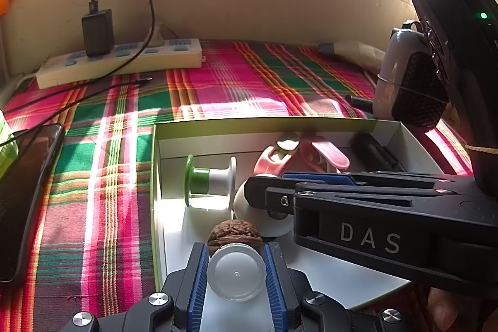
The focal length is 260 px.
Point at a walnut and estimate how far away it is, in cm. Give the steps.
Location: (234, 231)
Edge pixels: (208, 238), (259, 234)
Size in pixels = √((259 - 208)² + (238 - 234)²) = 51 px
Actual size ≈ 2.7 cm
Distance from the camera = focal length · actual size / size in pixels = 260 · 2.7 / 51 = 13.8 cm
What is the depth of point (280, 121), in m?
0.19
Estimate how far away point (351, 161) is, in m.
0.22
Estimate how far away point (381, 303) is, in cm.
13.2
